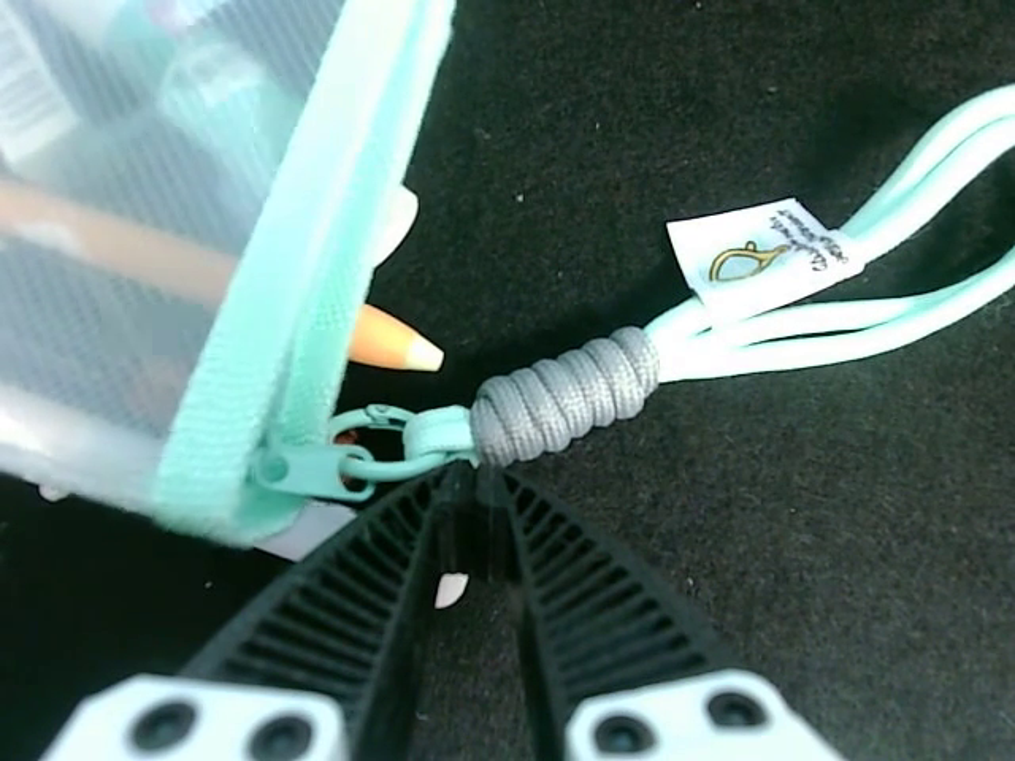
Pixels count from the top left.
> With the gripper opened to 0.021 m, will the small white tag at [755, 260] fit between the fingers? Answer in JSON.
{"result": false}
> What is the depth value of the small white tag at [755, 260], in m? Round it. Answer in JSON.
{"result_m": 0.16}
